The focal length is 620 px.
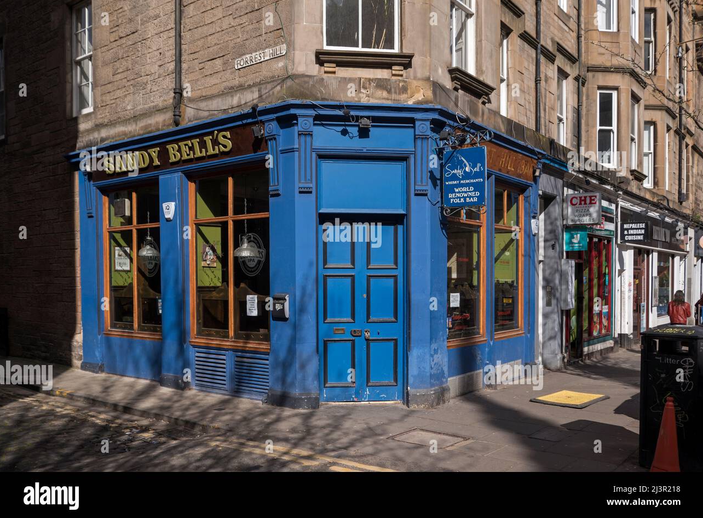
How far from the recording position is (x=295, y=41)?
9.67 m

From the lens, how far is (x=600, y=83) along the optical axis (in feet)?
57.6

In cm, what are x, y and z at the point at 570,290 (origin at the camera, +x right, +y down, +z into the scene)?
(517, 75, 1471)

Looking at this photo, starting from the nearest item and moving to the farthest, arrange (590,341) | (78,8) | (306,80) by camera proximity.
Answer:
(306,80)
(78,8)
(590,341)

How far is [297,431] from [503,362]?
5.51 metres

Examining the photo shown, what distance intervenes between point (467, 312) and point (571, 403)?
237 centimetres

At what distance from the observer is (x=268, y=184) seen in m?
10.3

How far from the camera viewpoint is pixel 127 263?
1281cm

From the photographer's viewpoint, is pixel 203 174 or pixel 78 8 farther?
pixel 78 8

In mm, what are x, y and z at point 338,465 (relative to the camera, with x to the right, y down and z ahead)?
(-144, 2305, 6947)

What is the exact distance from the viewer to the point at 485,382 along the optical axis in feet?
38.0

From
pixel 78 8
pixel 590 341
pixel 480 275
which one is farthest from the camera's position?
pixel 590 341

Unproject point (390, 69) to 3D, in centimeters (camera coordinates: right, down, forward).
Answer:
(62, -302, 993)

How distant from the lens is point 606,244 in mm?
17681

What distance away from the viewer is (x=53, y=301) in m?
14.2

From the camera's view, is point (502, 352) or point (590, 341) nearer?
point (502, 352)

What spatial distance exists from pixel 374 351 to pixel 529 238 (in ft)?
17.5

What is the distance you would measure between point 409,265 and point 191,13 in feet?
19.9

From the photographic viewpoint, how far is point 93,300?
43.4ft

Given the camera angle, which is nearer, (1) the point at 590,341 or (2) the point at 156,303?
(2) the point at 156,303

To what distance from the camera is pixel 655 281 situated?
73.4 ft

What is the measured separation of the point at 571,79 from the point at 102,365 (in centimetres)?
1361

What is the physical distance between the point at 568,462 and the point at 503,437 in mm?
1182
